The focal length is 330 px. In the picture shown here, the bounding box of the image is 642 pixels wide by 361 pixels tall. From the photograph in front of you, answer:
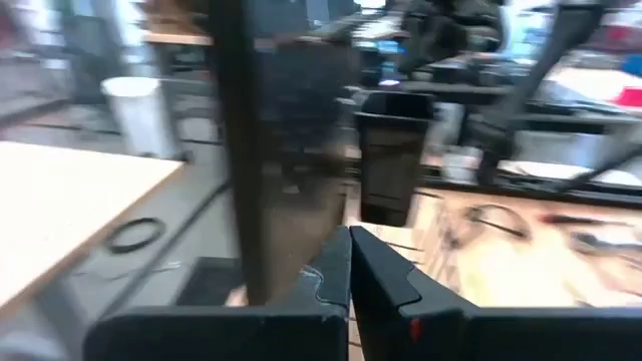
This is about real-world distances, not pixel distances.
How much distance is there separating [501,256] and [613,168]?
336mm

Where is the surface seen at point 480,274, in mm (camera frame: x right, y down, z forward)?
(232, 133, 476)

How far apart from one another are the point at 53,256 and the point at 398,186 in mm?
722

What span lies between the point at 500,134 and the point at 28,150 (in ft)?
4.51

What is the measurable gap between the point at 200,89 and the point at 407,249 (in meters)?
2.25

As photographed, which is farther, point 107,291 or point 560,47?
point 107,291

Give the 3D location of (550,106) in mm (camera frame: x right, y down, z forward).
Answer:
(785, -267, 1115)

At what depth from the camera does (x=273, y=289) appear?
0.540 feet

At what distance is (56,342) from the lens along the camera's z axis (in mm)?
1136

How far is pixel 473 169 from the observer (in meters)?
0.69

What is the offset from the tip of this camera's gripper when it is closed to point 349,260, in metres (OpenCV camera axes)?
(-0.004, -0.001, -0.032)

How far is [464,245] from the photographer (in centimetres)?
53.2

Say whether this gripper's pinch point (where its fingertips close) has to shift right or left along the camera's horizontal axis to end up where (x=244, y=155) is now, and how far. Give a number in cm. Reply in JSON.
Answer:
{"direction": "left", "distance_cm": 4.1}

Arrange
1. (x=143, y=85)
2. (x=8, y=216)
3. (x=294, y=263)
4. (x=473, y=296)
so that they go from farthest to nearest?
(x=143, y=85) > (x=8, y=216) > (x=473, y=296) > (x=294, y=263)

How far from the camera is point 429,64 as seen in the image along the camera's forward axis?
42.7 centimetres

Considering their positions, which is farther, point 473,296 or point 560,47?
point 560,47

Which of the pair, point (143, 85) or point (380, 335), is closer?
point (380, 335)

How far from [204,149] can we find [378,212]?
278.7 centimetres

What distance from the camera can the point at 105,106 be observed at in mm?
3329

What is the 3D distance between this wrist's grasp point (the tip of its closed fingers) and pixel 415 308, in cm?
5.3

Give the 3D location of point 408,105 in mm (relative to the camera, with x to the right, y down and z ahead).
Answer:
(93, -85, 353)

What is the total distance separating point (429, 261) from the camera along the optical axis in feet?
1.63

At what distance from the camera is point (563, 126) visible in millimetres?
1091

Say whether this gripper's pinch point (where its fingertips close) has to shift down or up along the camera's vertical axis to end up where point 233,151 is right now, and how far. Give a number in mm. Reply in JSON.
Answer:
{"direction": "up", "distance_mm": 31}

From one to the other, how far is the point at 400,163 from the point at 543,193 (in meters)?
0.50

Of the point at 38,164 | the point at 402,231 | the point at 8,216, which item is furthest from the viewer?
the point at 38,164

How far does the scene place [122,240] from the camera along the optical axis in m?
1.86
